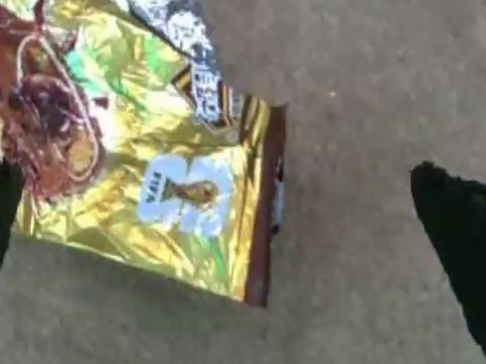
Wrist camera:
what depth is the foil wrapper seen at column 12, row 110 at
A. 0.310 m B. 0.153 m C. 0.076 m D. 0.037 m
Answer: B
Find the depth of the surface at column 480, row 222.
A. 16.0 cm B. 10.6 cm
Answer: B
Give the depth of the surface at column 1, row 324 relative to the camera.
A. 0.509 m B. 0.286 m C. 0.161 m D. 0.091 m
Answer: C
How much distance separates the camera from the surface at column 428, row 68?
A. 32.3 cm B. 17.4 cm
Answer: B
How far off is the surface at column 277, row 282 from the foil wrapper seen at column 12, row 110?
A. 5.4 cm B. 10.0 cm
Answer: B
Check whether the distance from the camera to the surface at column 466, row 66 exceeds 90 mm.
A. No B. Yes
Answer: B
